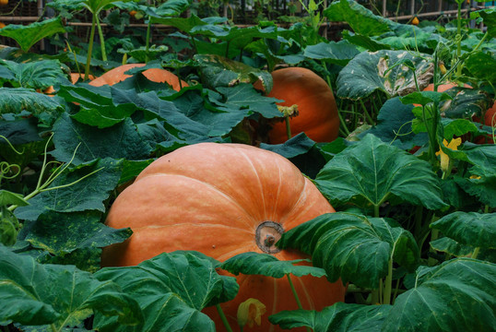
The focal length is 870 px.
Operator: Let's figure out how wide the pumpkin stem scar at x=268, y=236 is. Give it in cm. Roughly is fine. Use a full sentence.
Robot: The span of the pumpkin stem scar at x=268, y=236 from edge to edge is 5 cm.
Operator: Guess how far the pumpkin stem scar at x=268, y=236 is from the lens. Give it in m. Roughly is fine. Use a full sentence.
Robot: The pumpkin stem scar at x=268, y=236 sits 1.86 m from the camera.
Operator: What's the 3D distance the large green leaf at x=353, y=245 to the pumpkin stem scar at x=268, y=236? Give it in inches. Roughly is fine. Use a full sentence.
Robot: The large green leaf at x=353, y=245 and the pumpkin stem scar at x=268, y=236 sit about 11 in from each other.
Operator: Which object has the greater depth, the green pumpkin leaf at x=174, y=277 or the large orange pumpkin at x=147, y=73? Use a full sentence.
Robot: Of the green pumpkin leaf at x=174, y=277 and the large orange pumpkin at x=147, y=73, the one sitting further away is the large orange pumpkin.
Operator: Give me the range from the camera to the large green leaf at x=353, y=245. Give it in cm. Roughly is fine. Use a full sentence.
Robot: The large green leaf at x=353, y=245 has a depth from the camera of 163 cm.
